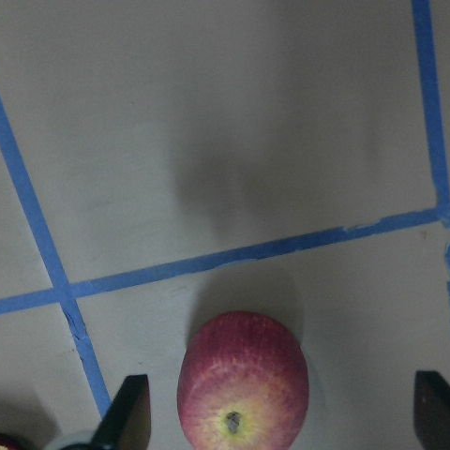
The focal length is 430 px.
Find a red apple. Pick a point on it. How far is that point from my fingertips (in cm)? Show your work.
Where the fingertips would meet: pixel (279, 382), depth ≈ 16.0 cm
Red apple: pixel (244, 386), depth ≈ 21.9 cm
Ahead = object depth - fingertip depth = 21.9 - 16.0 = 5.9 cm
Right of the fingertips ≈ -1.3 cm
Down from the fingertips ≈ 2.3 cm
Distance = √(ahead² + right² + down²) = √(5.9² + (-1.3)² + 2.3²) = 6.5 cm
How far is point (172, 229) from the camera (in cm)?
25.8
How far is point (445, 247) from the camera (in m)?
0.269
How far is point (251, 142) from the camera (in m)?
0.246
